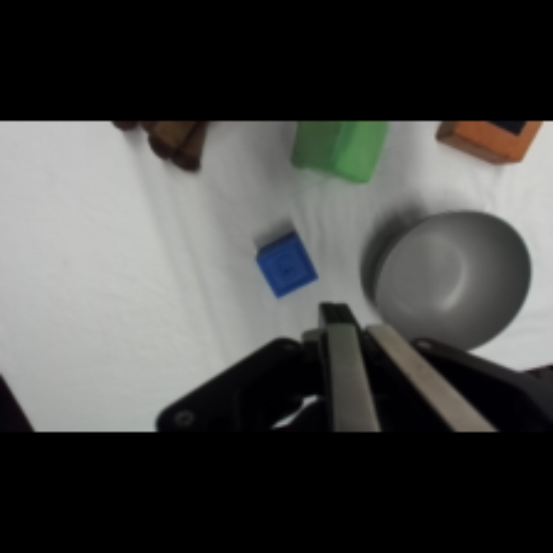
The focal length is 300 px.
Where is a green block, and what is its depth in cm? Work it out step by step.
Pixel: (349, 151)
Edge pixels: (295, 151), (378, 151)
Span in the image = 378 - 295 = 83 px
True span ≈ 9.5 cm
Distance from the camera = focal length * true span / span in the image = 300 * 9.5 / 83 = 34.3 cm
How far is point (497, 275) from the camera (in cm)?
37.6
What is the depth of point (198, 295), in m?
0.407
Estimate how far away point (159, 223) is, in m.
0.380
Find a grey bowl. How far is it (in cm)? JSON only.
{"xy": [460, 280], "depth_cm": 40.2}
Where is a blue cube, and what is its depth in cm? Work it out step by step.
Pixel: (285, 262)
Edge pixels: (274, 242), (297, 288)
Span in the image = sqrt((297 - 274)^2 + (288 - 242)^2) = 51 px
True span ≈ 6.1 cm
Distance from the camera = focal length * true span / span in the image = 300 * 6.1 / 51 = 35.9 cm
